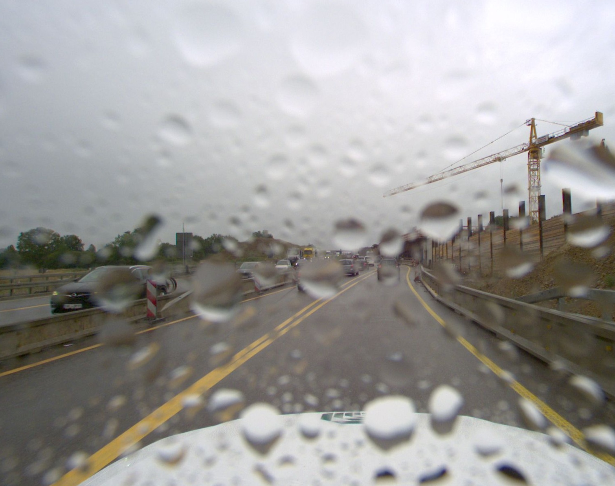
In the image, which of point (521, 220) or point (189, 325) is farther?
point (521, 220)

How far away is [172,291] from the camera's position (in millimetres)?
11467

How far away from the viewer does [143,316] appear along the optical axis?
1127 centimetres

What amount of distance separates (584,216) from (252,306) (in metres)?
20.3

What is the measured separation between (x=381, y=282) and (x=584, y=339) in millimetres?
21791

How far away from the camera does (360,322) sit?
9907 millimetres

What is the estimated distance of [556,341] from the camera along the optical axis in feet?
17.4

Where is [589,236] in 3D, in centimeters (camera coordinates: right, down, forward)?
(1235, -25, 1614)

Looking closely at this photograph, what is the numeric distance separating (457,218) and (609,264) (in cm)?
929

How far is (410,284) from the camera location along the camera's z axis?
23941 mm

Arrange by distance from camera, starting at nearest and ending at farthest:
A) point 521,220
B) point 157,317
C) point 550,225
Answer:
1. point 157,317
2. point 550,225
3. point 521,220

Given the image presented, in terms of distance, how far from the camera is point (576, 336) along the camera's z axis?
4.82 metres

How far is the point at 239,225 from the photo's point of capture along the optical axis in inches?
801

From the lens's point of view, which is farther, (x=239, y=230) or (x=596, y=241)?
(x=239, y=230)

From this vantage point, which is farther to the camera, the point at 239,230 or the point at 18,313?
the point at 239,230

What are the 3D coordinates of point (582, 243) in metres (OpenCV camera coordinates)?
(10.61, 0.04, 14.22)

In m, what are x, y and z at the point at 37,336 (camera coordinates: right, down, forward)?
(-4.96, 1.74, 7.83)

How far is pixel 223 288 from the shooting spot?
16.6m

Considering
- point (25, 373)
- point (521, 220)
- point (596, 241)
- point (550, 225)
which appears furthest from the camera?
point (521, 220)

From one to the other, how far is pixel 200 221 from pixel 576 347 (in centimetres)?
974

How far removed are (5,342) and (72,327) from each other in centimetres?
164

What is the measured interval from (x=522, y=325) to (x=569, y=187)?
21.4 meters

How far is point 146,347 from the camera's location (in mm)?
11085
